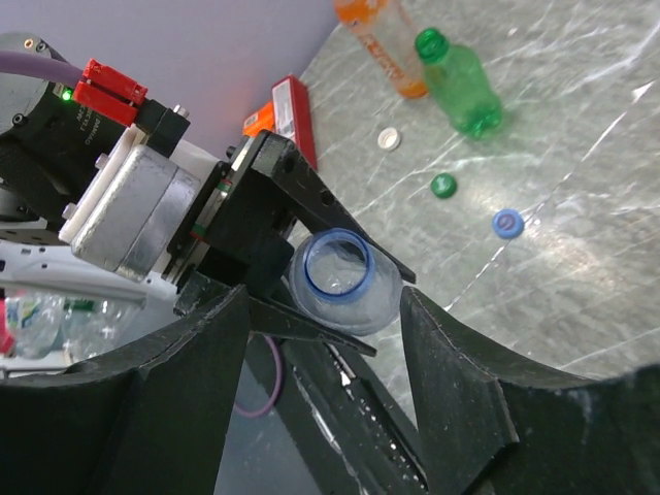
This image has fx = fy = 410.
Dragging the blue cap located at (x=507, y=221) to the left in the image: toward the centre or away from the centre? Toward the centre
Which side of the white cap located at (x=390, y=136), left or right from the camera's view, is nearer to the blue cap located at (x=507, y=221) for a hand to reach in? Right
To group a napkin with the green bottle located at (x=455, y=76), which side of the photo, left or right, should it be placed on? Right
If a gradient fades the image to black at its top edge, which of the blue cap located at (x=507, y=221) or the green bottle located at (x=455, y=76) would be dimmed more? The green bottle
